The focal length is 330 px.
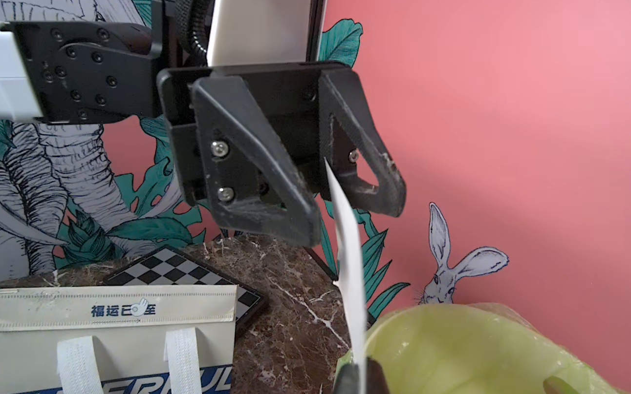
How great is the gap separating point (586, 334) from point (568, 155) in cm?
23.4

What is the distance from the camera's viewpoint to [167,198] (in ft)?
2.720

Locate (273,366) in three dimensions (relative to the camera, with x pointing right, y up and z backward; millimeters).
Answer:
(-69, -279, -598)

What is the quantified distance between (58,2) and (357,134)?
0.667m

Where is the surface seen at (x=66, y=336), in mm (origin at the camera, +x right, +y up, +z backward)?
(-220, -117, -327)

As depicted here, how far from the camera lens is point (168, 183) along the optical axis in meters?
0.813

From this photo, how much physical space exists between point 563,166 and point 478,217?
15.0 cm

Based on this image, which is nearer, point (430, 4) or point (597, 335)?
point (597, 335)

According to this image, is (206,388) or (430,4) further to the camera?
(430,4)

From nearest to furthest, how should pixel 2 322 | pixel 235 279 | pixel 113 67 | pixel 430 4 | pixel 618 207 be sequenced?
pixel 113 67 → pixel 2 322 → pixel 618 207 → pixel 430 4 → pixel 235 279

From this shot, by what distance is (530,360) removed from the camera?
324 millimetres

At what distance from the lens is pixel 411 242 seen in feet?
2.141

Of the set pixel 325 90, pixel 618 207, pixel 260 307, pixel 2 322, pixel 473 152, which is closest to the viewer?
pixel 325 90

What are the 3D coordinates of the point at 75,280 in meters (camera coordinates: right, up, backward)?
(-0.463, -0.153, -0.710)

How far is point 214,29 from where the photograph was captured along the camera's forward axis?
0.160m

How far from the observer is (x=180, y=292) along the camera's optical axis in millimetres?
349

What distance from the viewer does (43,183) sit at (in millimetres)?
690

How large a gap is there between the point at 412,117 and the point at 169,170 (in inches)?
21.96

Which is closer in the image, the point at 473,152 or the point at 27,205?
the point at 473,152

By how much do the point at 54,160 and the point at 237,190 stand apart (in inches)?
27.05

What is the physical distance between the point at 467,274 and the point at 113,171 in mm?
732

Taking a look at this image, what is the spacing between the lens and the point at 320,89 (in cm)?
16.8

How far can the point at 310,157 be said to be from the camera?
195 mm
